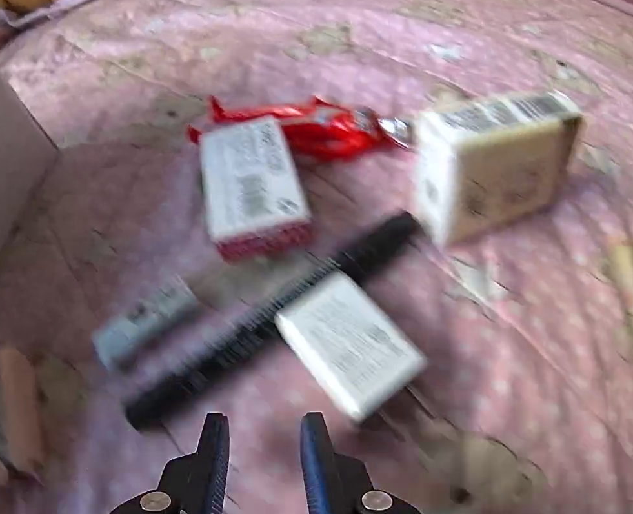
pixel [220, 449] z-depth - 9.1 cm
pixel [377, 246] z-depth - 16.0 cm
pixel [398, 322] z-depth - 14.7 cm
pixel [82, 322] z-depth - 16.1 cm
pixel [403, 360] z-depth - 12.0 cm
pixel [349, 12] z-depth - 29.3 cm
